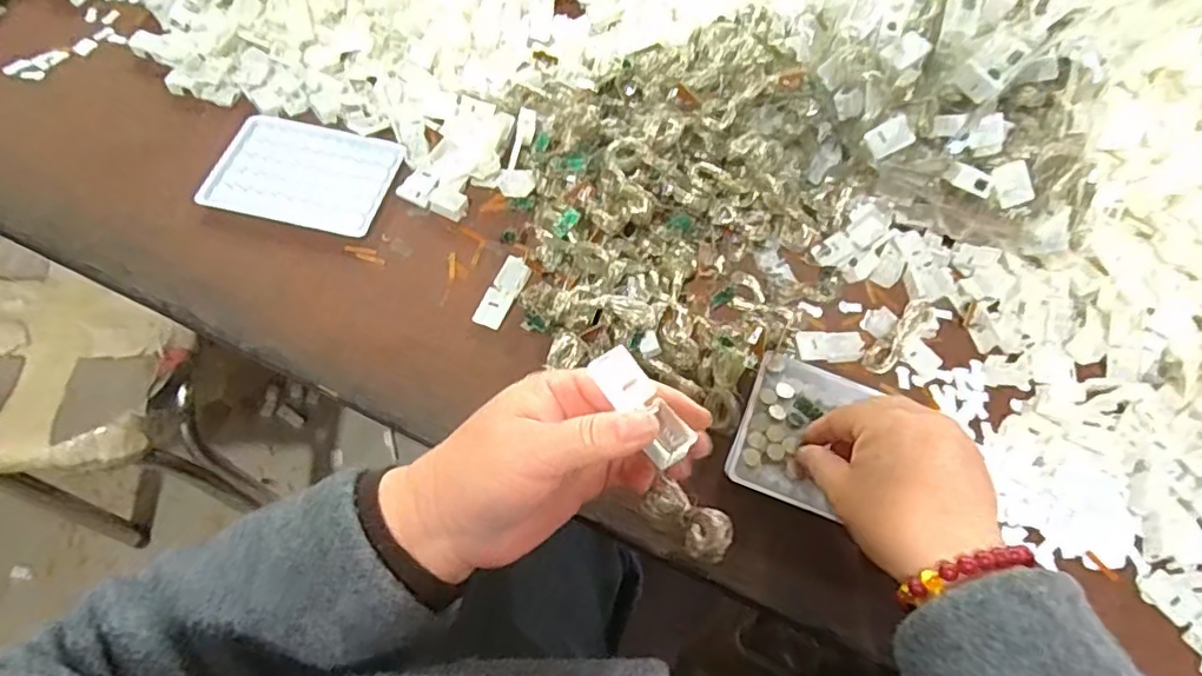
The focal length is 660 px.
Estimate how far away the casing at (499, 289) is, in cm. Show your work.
Opposite edges: (523, 258), (482, 326)
True size ≈ 5.5 cm
Apparent size = sqrt((523 - 482)^2 + (326 - 258)^2) = 79 px
Distance from the camera = focal length * true size / apparent size = 660 * 5.5 / 79 = 45.9 cm
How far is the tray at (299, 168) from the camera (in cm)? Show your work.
Opposite edges: (220, 156), (387, 194)
True size ≈ 13.1 cm
Apparent size = sqrt((387 - 220)^2 + (194 - 156)^2) = 171 px
Distance from the camera = focal length * true size / apparent size = 660 * 13.1 / 171 = 50.6 cm
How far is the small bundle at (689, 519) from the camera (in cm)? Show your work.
Opposite edges: (643, 494), (728, 549)
True size ≈ 4.9 cm
Apparent size = sqrt((728 - 643)^2 + (549 - 494)^2) = 101 px
Distance from the camera = focal length * true size / apparent size = 660 * 4.9 / 101 = 32.0 cm
